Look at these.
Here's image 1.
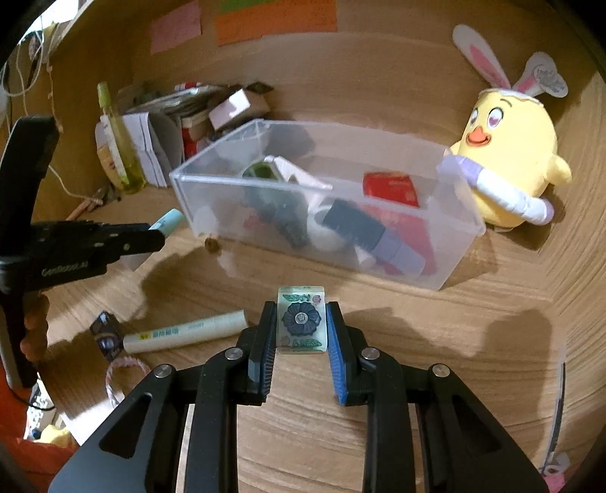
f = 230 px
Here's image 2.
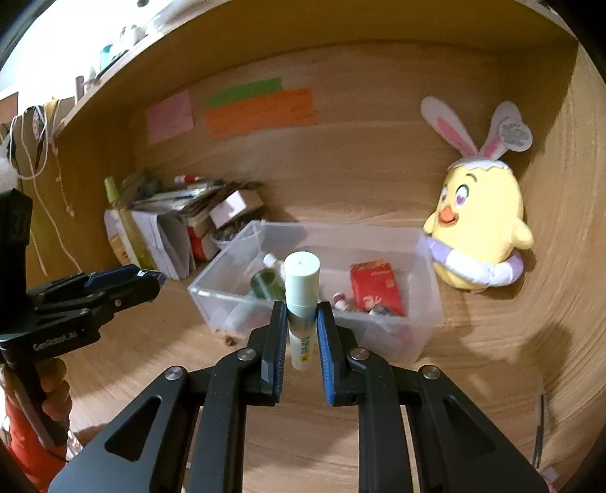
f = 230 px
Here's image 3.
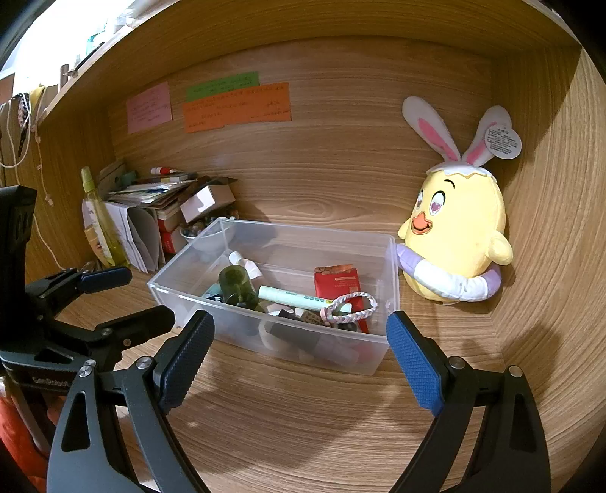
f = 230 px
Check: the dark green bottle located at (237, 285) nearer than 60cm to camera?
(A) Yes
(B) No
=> A
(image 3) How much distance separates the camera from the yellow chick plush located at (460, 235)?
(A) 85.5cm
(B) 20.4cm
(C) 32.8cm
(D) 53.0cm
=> B
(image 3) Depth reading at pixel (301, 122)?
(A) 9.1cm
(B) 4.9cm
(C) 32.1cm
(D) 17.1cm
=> C
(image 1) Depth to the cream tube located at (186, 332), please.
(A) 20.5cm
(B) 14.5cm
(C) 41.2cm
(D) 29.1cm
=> B
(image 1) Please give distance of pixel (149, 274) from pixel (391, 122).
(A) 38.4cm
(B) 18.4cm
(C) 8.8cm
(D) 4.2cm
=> A
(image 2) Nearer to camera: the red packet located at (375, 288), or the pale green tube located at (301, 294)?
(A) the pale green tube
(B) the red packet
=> A
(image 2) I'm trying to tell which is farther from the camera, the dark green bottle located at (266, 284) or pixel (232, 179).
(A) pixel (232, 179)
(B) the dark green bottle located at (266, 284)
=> A
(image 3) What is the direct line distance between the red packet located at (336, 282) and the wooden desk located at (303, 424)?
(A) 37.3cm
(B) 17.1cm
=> B
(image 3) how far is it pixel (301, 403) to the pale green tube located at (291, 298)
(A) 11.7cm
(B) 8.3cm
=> A
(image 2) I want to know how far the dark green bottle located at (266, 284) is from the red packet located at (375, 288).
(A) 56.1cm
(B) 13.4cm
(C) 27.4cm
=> B
